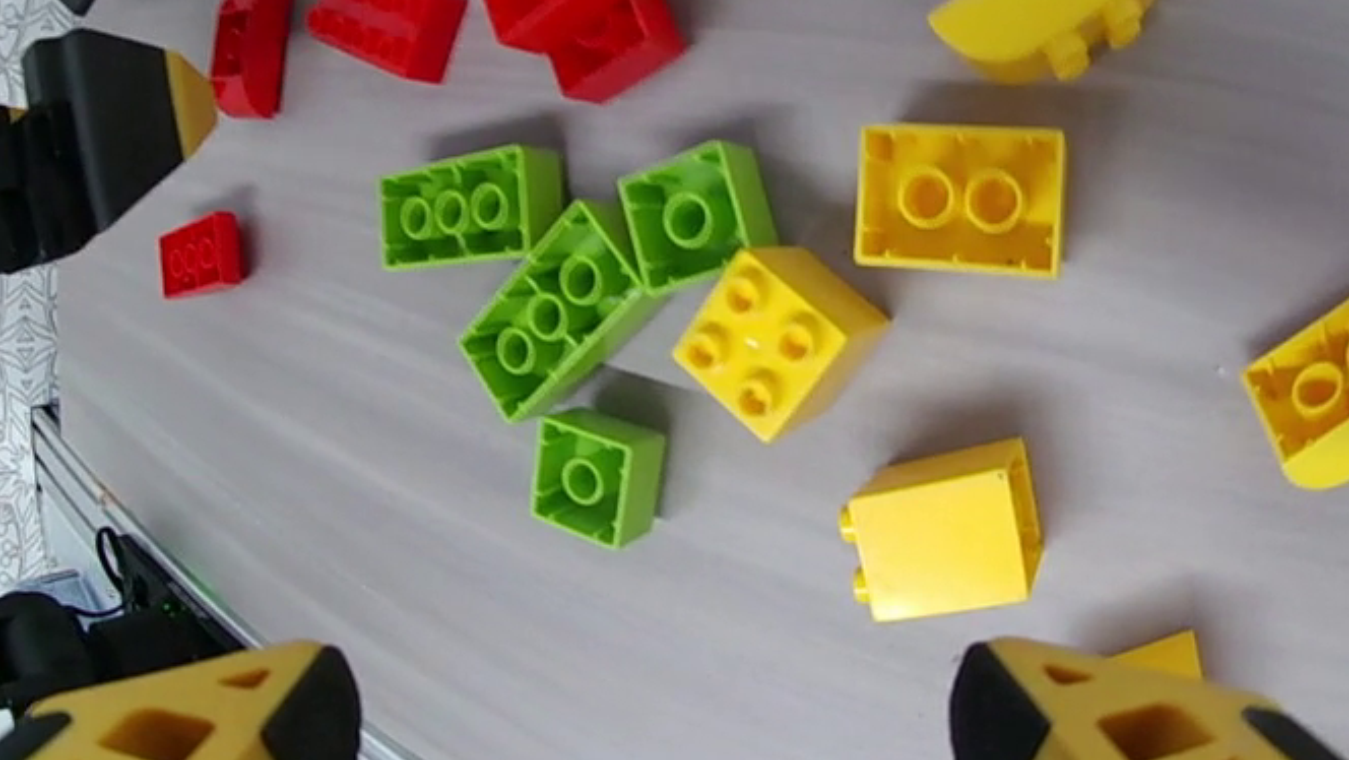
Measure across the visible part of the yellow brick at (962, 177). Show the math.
True size ≈ 3.2 cm
Edge pixels: (957, 269), (966, 127)
Size in pixels = √((966 − 957)² + (269 − 127)²) = 142 px
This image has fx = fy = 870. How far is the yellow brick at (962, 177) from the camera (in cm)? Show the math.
Depth = focal length × true size / size in pixels = 870 × 3.2 / 142 = 19.6 cm
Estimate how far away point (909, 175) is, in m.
0.188
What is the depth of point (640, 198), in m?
0.226
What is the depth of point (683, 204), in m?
0.220
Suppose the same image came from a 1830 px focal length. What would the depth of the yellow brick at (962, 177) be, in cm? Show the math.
Depth = focal length × true size / size in pixels = 1830 × 3.2 / 142 = 41.2 cm
